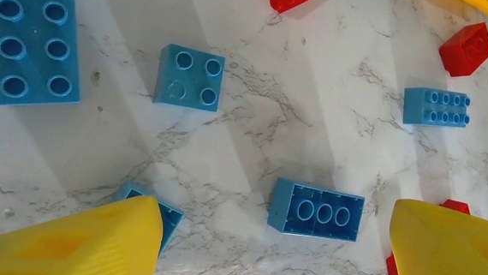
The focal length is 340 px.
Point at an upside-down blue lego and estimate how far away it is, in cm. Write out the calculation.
Location: (316, 207)
Edges: (309, 235), (320, 189)
Apparent size = sqrt((320 - 309)**2 + (235 - 189)**2) = 47 px
Actual size ~ 3.0 cm
Depth = focal length * actual size / apparent size = 340 * 3.0 / 47 = 21.7 cm
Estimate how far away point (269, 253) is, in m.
0.225
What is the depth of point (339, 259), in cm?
25.5
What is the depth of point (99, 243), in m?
0.066
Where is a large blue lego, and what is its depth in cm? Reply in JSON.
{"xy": [34, 32], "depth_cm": 14.2}
